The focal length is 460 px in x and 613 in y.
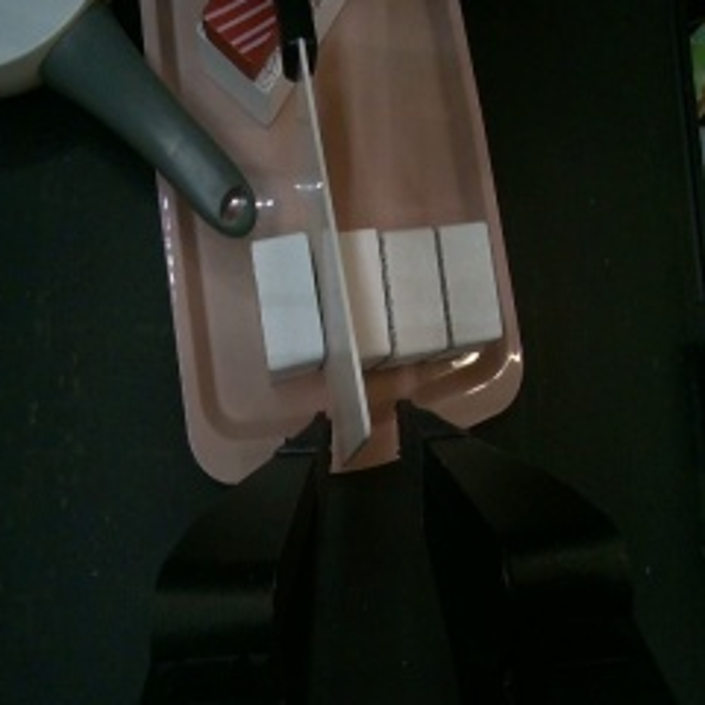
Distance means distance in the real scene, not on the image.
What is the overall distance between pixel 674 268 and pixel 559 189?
72 millimetres

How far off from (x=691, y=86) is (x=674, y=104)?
14 millimetres

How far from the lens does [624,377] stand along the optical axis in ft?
0.765

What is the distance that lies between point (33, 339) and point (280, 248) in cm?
10.9

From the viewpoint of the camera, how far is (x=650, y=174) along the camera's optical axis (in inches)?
9.75

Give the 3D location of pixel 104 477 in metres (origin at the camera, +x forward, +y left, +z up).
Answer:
(0.188, 0.102, -0.038)

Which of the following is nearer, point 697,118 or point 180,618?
point 180,618

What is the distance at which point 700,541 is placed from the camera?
0.754 feet

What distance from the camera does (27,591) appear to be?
0.590 feet

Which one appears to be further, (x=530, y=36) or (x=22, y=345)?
(x=530, y=36)

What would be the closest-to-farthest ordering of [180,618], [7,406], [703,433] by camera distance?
1. [180,618]
2. [7,406]
3. [703,433]

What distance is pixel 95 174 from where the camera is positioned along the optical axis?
0.653ft

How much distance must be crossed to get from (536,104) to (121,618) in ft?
0.875

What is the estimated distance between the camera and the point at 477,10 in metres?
0.240

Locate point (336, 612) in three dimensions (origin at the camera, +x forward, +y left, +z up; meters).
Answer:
(0.200, 0.007, -0.085)

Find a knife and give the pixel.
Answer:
[327,242]

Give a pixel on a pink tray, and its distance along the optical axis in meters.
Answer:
[233, 345], 0.199 meters

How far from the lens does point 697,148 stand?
0.254 metres

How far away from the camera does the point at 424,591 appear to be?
0.679 ft
